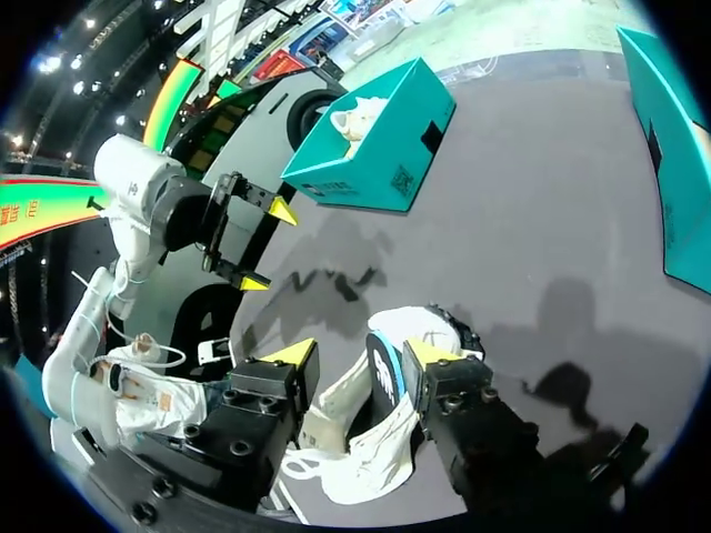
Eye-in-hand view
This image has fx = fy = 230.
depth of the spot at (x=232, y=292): 236.0 cm
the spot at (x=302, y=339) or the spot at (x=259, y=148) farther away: The spot at (x=259, y=148)
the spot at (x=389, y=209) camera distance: 42.3 cm
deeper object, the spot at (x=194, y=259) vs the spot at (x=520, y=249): The spot at (x=194, y=259)
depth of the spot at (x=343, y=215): 53.8 cm
